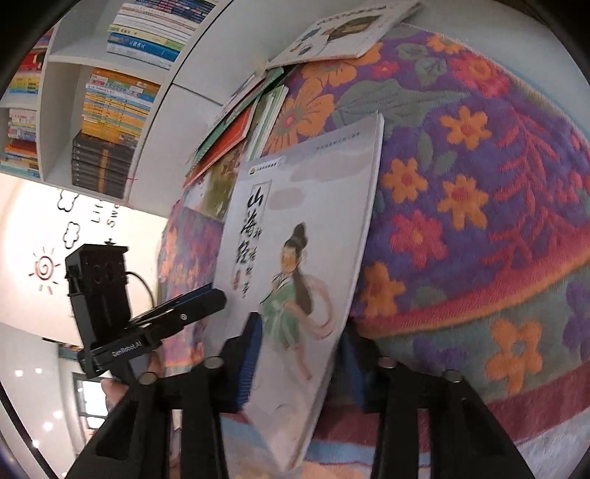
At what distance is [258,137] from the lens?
227 millimetres

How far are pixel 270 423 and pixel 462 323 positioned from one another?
0.14m

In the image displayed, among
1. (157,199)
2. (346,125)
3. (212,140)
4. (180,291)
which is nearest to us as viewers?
(346,125)

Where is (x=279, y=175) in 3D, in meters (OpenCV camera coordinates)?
(-0.015, -0.073, 0.186)

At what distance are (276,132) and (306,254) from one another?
160 millimetres

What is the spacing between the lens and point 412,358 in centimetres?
8.6

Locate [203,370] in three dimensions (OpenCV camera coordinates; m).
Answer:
(-0.035, 0.041, 0.071)

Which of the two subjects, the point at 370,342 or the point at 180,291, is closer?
the point at 370,342

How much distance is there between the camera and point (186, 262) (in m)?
0.36

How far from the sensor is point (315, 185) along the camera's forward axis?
153 mm

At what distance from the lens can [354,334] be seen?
101 millimetres

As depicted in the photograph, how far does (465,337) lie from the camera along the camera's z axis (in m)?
0.07

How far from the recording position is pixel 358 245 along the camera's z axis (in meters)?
0.12

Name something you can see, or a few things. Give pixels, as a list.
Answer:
- white bookshelf (100, 111)

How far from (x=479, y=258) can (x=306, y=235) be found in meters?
0.10

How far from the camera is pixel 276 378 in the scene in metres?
0.14

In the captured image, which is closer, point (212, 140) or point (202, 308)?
point (202, 308)
